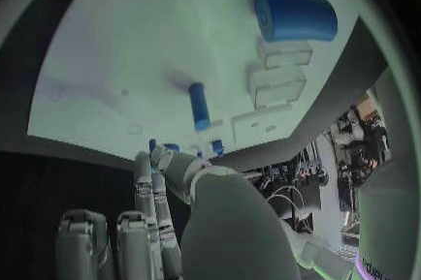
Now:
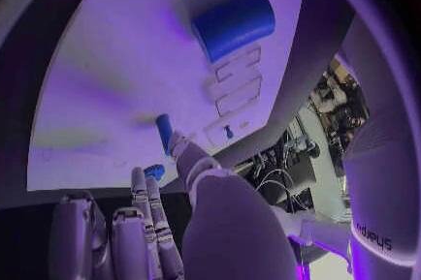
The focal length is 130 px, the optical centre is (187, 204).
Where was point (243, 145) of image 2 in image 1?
[260, 152]
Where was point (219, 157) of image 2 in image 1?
[236, 156]
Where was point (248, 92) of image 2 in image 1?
[289, 93]
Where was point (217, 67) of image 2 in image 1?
[268, 52]
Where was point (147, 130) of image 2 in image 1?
[177, 96]
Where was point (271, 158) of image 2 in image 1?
[283, 173]
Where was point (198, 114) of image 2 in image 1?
[231, 100]
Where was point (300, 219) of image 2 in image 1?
[303, 240]
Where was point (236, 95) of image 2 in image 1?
[277, 91]
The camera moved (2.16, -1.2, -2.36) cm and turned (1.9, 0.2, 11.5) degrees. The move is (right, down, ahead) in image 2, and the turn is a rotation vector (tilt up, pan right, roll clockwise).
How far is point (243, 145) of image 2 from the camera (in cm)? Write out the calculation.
Same point in image 1: (260, 152)
Lens distortion: too large to triangulate
Depth ≈ 43.4 cm
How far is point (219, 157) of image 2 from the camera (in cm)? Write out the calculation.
Same point in image 1: (236, 156)
Lens distortion: too large to triangulate
Depth ≈ 43.6 cm
